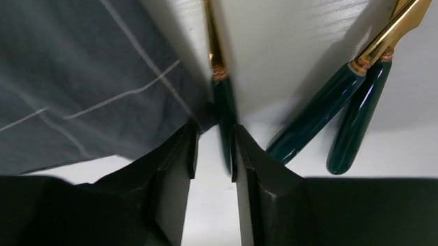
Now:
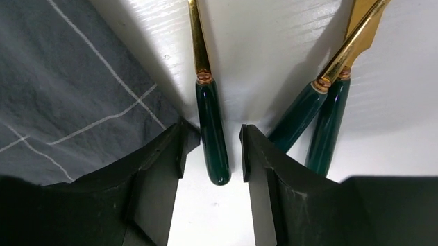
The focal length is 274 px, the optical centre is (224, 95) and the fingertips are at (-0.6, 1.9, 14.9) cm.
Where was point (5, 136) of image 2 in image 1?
[20, 108]
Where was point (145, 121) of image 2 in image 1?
[166, 98]
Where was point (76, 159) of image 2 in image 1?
[93, 135]
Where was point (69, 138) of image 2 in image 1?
[86, 113]
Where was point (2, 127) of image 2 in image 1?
[17, 98]
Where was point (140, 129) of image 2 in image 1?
[160, 107]
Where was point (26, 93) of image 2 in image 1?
[44, 64]
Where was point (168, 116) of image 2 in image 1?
[190, 95]
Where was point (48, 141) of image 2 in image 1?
[65, 114]
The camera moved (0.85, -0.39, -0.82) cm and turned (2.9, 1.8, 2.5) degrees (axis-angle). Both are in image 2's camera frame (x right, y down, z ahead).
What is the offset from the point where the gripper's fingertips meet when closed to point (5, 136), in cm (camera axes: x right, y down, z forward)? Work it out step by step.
Match in image 1: (20, 108)
Lens distortion: small
Without the rotation = (20, 108) rotated by (-2.9, -1.8, -2.5) degrees = (6, 132)
Shift in y = 132 - 136 = -4 px, too small to triangulate
Depth by eye ~ 15.9 cm
Right of the camera ~ -12.9 cm
Down from the camera ~ 2.4 cm
Offset = (right, down, depth) - fingertips = (-12.9, 2.4, 15.9) - (-0.6, 1.9, 14.9) = (-12.3, 0.5, 1.0) cm
Would the fingertips close on that exact spot? no
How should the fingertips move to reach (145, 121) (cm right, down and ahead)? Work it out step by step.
Match in image 1: (166, 98)
Lens distortion: small
Without the rotation = (166, 98) rotated by (-2.9, -1.8, -2.5) degrees = (157, 115)
Shift in x = 157 - 145 = 12 px
Pixels from centre = 157 - 224 = -67 px
Depth = (focal length * move right - pixels from centre * move ahead) / shift = (274 * 0.85 - (-67) * (-0.82)) / 12 = (232.9 - 54.94) / 12 = 177.96 / 12 = 14.8 cm
Right of the camera = (x - centre x) * depth / focal length = (145 - 224) * 14.8 / 274 = -4.3 cm
Down from the camera = (y - centre y) * depth / focal length = (121 - 95) * 14.8 / 274 = 1.4 cm
Offset = (right, down, depth) - fingertips = (-4.3, 1.4, 14.8) - (-0.6, 1.9, 14.9) = (-3.7, -0.5, -0.1) cm
Would the fingertips close on that exact spot? maybe
